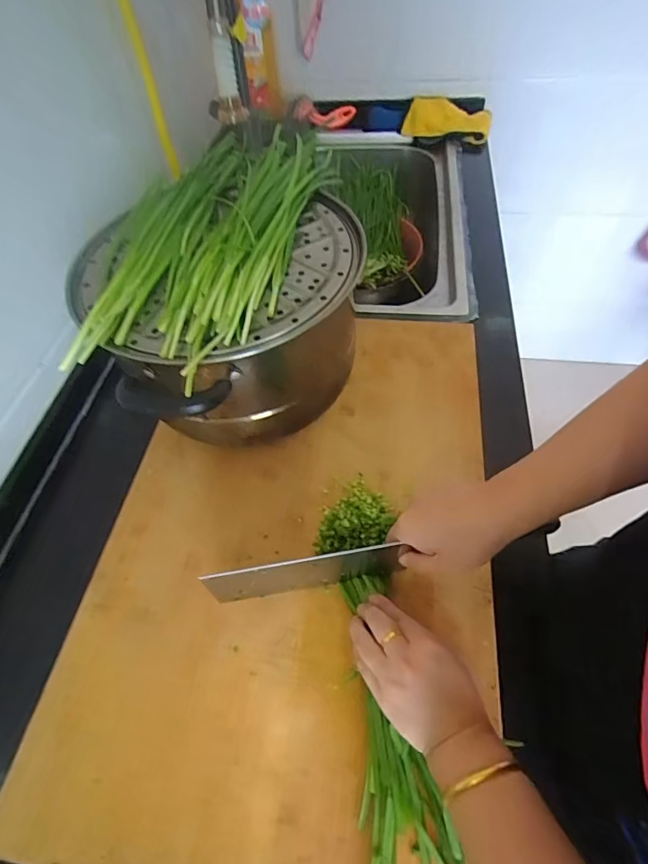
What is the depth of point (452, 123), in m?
0.933
